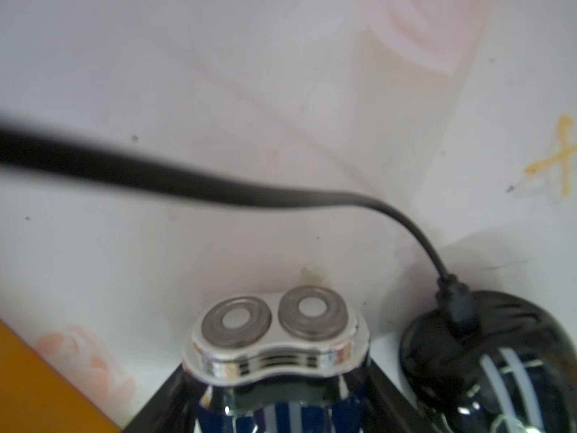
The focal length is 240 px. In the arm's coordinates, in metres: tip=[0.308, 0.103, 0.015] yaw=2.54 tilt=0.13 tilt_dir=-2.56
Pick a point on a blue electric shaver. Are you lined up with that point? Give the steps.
Blue electric shaver: pixel (276, 349)
Where the gripper would land: (277, 345)
Error right in the image ≈ -0.002 m
Error up in the image ≈ 0.029 m
Image right, in the arm's axes = (cos(yaw), sin(yaw)) = (cos(2.54), sin(2.54)) = (-0.824, 0.566)
Image up, in the arm's axes = (-sin(yaw), cos(yaw)) = (-0.566, -0.824)
Move = error right · image right + error up · image up = -0.002 · (-0.824, 0.566) + 0.029 · (-0.566, -0.824) = (-0.015, -0.025) m
New position = tip + move = (0.308, 0.103) + (-0.015, -0.025) = (0.293, 0.078) m
Distance to move = √((-0.015)² + (-0.025)²) = 0.029 m
Lined up (within 0.02 m)? 0.029 ≥ 0.02, so no
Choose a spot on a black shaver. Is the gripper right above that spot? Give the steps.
Black shaver: pixel (499, 356)
Where the gripper would land: (277, 345)
Error right in the image ≈ 0.066 m
Error up in the image ≈ 0.021 m, after correcting for the viewing angle (in raw pixels, the point is below the landing spot)
Image right, in the arm's axes = (cos(yaw), sin(yaw)) = (cos(2.54), sin(2.54)) = (-0.824, 0.566)
Image up, in the arm's axes = (-sin(yaw), cos(yaw)) = (-0.566, -0.824)
Move = error right · image right + error up · image up = 0.066 · (-0.824, 0.566) + 0.021 · (-0.566, -0.824) = (-0.066, 0.020) m
New position = tip + move = (0.308, 0.103) + (-0.066, 0.020) = (0.242, 0.123) m
Distance to move = √((-0.066)² + 0.020²) = 0.069 m
Lined up (within 0.02 m)? 0.069 ≥ 0.02, so no
